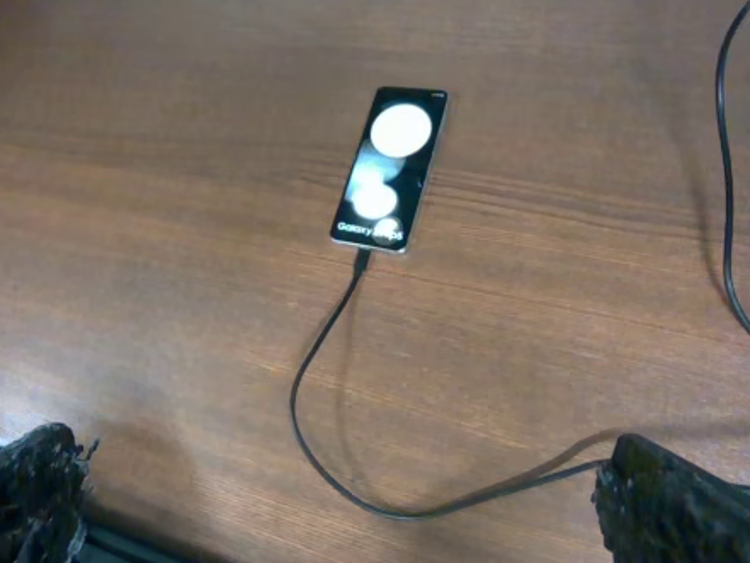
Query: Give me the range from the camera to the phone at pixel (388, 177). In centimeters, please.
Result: 49.6 centimeters
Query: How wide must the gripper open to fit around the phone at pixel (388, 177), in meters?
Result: 0.070 meters
